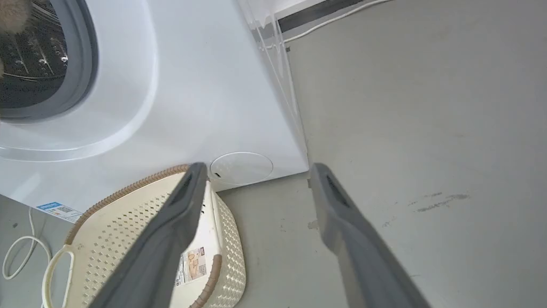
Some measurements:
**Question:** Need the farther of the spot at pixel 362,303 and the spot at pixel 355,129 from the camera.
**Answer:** the spot at pixel 355,129

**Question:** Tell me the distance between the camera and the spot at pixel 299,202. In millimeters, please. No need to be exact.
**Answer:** 500 mm

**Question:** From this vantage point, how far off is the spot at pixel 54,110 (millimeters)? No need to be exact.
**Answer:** 340 mm

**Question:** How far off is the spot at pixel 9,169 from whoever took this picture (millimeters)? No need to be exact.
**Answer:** 408 mm

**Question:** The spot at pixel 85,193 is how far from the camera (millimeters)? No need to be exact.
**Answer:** 490 mm

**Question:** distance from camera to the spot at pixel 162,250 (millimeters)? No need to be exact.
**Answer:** 67 mm

